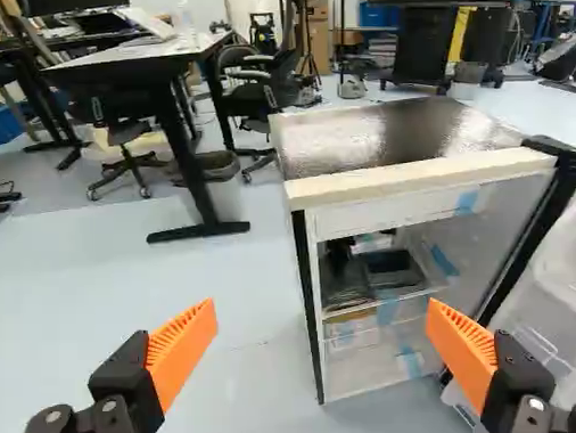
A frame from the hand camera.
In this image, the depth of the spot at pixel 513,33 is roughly 137.4 inches.
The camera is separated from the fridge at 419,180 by 14.9 inches.
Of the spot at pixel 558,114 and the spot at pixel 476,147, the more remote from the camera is the spot at pixel 558,114.
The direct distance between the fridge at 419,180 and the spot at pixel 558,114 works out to 146.9 inches.
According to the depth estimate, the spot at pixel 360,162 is 17.2 inches from the camera.
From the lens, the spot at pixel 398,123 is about 21.8 inches away.
